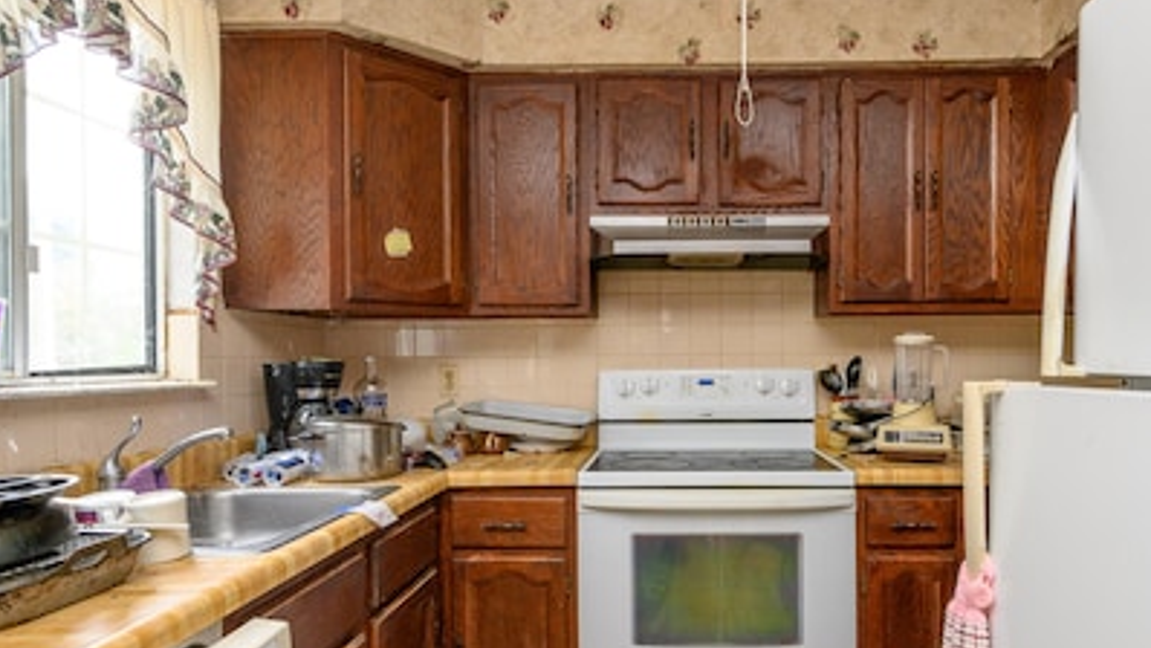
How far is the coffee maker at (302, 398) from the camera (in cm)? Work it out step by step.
Opposite edges: (286, 361), (286, 448)
True size ≈ 24.2 cm
Size in the image = 448 - 361 = 87 px
Focal length ≈ 750 px
Distance from the camera = focal length × true size / size in the image = 750 × 24.2 / 87 = 208.6 cm
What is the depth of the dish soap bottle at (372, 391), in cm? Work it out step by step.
Opposite edges: (369, 356), (373, 419)
True size ≈ 19.4 cm
Size in the image = √((373 - 369)² + (419 - 356)²) = 63 px
Distance from the camera = focal length × true size / size in the image = 750 × 19.4 / 63 = 231.0 cm
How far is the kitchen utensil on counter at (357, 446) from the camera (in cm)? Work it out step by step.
Opposite edges: (310, 446), (403, 446)
True size ≈ 24.0 cm
Size in the image = 403 - 310 = 93 px
Distance from the camera = focal length × true size / size in the image = 750 × 24.0 / 93 = 193.5 cm
